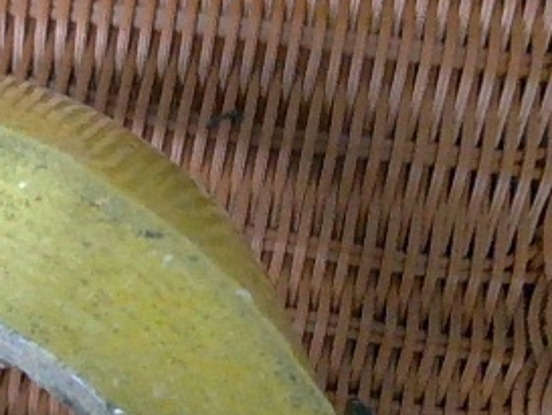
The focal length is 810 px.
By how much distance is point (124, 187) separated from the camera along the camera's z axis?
0.064m

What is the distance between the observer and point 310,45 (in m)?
0.202

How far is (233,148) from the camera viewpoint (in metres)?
0.200

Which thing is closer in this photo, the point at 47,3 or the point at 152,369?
the point at 152,369

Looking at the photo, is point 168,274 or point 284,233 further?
point 284,233

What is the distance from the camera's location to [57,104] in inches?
3.21

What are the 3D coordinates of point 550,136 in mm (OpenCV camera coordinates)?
(64, -17, 202)

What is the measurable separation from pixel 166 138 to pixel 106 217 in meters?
0.138

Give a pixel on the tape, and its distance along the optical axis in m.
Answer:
(51, 239), 0.060 m

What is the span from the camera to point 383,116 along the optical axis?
0.199 meters

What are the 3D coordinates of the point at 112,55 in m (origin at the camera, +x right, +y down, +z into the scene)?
(-0.041, -0.038, 0.198)

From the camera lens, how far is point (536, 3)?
0.668 ft

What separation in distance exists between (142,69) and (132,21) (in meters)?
0.012

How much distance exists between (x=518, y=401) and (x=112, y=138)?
142 millimetres

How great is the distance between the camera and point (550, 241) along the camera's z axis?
196 millimetres

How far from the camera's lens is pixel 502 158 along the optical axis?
0.200m

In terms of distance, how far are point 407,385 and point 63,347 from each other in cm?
14.3
